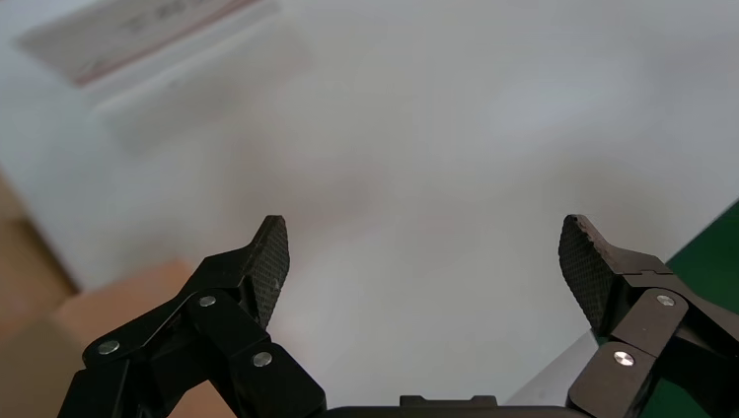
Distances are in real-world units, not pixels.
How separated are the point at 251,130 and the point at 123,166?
120mm

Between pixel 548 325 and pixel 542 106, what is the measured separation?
0.828 ft

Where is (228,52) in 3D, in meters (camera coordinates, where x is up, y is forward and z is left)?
(0.149, 0.412, 0.134)

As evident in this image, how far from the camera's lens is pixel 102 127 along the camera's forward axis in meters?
0.40

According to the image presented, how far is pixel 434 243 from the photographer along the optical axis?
44.2cm

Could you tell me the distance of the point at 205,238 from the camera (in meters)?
0.42

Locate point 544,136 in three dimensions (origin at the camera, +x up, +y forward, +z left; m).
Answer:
(0.082, 0.475, -0.198)

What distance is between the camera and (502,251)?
0.47 metres

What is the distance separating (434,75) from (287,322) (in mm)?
287

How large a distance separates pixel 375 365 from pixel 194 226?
0.22 m

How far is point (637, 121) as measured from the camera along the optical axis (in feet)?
1.67

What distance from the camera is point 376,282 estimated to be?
1.398 feet

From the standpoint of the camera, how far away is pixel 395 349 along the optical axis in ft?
1.42

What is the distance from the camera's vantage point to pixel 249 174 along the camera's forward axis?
416 mm

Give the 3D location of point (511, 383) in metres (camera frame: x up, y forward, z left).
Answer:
(-0.199, 0.481, -0.162)

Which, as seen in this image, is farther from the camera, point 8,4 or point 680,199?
point 680,199

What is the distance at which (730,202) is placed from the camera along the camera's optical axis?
567mm

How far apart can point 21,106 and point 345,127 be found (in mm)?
284

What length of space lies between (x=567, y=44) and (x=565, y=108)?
7.4 centimetres
